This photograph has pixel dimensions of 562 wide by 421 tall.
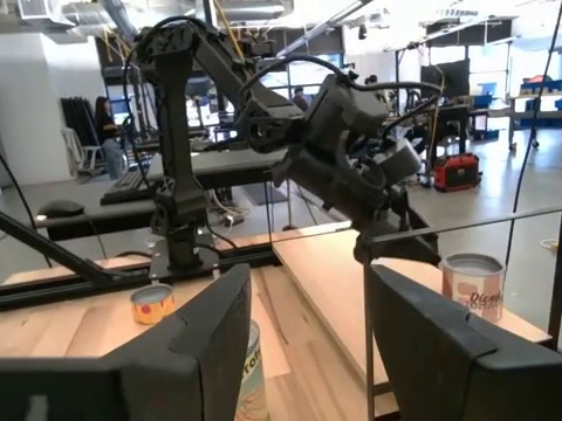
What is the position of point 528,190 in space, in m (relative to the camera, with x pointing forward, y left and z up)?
(3.771, -2.480, 0.205)

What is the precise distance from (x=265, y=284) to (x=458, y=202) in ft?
11.50

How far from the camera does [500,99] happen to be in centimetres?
482.3

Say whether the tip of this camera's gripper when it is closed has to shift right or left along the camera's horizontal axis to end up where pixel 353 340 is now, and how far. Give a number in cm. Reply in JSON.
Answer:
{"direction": "right", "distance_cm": 6.6}

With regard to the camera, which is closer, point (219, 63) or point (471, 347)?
point (471, 347)

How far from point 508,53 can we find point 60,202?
5.56m

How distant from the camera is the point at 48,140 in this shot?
4990mm

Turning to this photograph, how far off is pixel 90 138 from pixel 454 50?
15.921 feet

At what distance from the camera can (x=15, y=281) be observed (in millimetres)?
721

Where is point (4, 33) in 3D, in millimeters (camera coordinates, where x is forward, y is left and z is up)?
(4658, 3443, 2206)

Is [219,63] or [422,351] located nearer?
[422,351]

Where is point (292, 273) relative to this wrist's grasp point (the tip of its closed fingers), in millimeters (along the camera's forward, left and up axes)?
(469, -7, -76)

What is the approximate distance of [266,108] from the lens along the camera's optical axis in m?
0.45

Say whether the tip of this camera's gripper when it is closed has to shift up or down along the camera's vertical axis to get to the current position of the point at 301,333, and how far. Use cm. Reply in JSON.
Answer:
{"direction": "down", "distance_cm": 14.3}

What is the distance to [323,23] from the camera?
4.74 metres

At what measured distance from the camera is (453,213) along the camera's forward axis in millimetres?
3375

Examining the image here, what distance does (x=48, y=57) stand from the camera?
4.76 m

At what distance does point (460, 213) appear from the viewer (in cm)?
335.8

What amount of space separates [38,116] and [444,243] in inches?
200.56

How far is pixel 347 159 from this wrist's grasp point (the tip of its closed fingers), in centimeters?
32.6

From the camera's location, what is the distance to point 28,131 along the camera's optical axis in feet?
16.26

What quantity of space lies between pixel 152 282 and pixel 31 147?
543.9 cm

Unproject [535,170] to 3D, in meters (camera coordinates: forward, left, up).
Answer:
(4.506, -3.049, 0.483)

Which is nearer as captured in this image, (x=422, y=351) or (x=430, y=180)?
(x=422, y=351)

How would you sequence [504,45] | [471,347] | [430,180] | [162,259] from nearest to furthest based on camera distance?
[471,347] → [162,259] → [430,180] → [504,45]

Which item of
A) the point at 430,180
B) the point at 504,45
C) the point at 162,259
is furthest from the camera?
the point at 504,45

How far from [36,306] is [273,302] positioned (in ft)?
1.31
